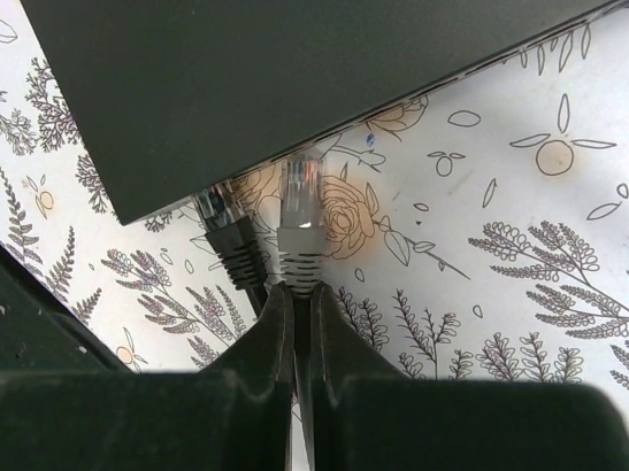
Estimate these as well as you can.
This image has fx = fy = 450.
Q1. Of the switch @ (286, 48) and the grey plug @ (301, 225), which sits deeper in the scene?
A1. The grey plug.

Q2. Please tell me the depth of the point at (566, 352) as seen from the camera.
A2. 13 cm.

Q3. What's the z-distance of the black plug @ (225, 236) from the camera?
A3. 15 cm.

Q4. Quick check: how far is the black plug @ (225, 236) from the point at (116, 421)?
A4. 12 cm.

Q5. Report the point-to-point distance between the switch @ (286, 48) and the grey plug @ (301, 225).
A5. 5 cm.

